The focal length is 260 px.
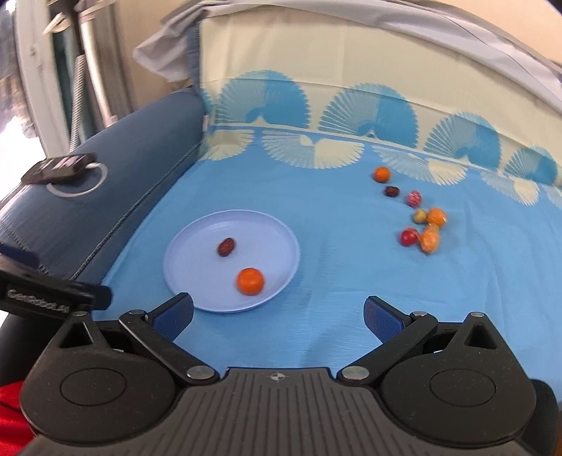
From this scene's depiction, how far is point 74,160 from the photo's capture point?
0.341 m

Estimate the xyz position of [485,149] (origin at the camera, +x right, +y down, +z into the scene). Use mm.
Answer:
(620, -263, 577)

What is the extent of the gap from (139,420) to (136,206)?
500 mm

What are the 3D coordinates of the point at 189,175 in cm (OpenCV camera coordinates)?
(-21.5, -14.5, 58.7)

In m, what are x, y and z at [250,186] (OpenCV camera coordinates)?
(-0.064, -0.109, 0.563)

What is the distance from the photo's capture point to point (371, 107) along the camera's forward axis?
0.617 meters

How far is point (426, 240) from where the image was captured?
1.294ft

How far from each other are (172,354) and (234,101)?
28.99 inches

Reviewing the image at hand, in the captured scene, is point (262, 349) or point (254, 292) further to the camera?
point (254, 292)

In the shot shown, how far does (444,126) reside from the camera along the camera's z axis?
58.9 cm

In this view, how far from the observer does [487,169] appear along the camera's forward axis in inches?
23.67

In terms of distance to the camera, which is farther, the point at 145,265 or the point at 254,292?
the point at 145,265

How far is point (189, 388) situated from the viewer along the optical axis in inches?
1.97

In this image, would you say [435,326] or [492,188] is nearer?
[435,326]

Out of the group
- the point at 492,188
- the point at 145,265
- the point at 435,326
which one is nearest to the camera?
the point at 435,326

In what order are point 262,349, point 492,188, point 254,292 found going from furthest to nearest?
point 492,188, point 254,292, point 262,349

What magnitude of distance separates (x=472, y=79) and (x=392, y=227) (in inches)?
21.26

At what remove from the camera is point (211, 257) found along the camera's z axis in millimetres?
404

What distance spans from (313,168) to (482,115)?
545 mm

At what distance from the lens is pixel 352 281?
14.52 inches

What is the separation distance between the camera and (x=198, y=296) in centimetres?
34.8

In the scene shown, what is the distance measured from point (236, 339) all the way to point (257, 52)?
27.30 inches

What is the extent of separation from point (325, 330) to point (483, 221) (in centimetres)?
43.3
